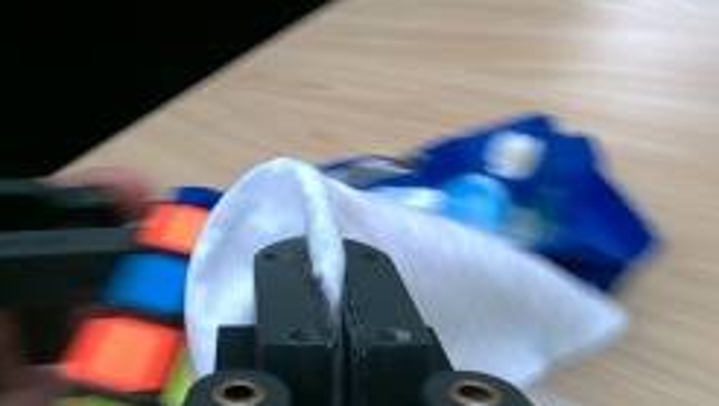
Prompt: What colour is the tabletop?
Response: The tabletop is a light wood colour.

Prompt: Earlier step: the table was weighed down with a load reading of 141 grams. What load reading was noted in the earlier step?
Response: The load reading noted earlier was 141 grams.

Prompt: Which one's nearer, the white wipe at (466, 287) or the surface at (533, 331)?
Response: the white wipe at (466, 287)

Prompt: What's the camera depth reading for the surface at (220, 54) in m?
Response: approximately 1.216 m

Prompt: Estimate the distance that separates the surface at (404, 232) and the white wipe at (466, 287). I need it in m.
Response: approximately 0.030 m

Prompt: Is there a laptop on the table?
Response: No, there isn't.

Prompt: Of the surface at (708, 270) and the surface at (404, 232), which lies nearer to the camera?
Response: the surface at (404, 232)

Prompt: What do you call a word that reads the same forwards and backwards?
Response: A word that reads the same in both directions is called a palindrome.

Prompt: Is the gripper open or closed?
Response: The gripper is closed, pinching the white material between its jaws.

